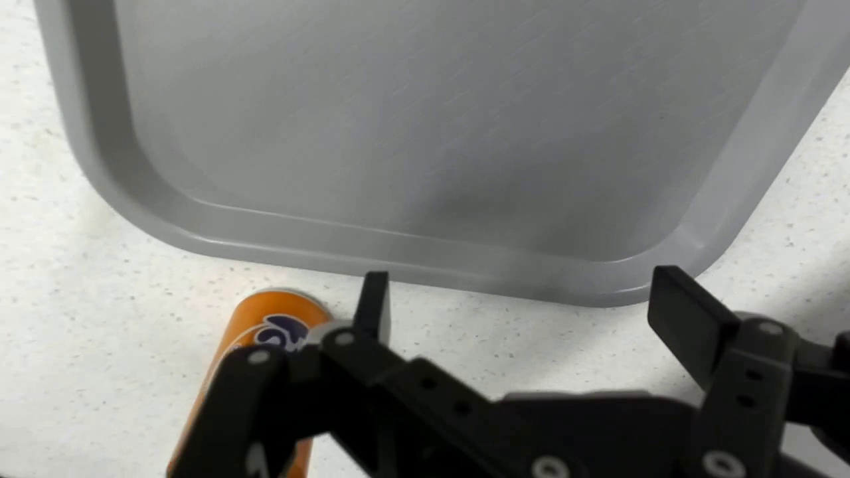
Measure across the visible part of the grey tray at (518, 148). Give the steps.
Actual size: about 30.8 cm
Edge pixels: (75, 153), (789, 153)
Apparent size = 789 - 75 = 714 px
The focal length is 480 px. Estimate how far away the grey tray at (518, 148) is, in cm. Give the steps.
Depth = focal length * actual size / apparent size = 480 * 30.8 / 714 = 20.7 cm
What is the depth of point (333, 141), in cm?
22.0
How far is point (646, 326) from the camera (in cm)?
29.7
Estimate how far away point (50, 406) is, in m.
0.323
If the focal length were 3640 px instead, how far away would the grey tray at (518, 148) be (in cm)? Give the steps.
Depth = focal length * actual size / apparent size = 3640 * 30.8 / 714 = 157.0 cm
